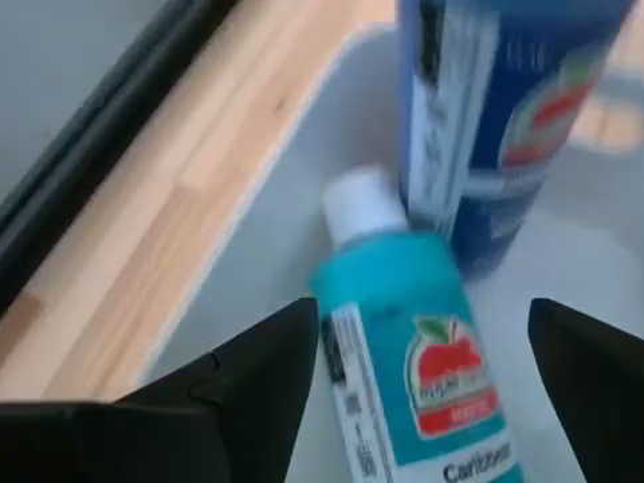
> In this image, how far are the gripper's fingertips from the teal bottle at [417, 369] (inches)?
The gap between the jaw tips and the teal bottle at [417, 369] is about 0.6 inches.
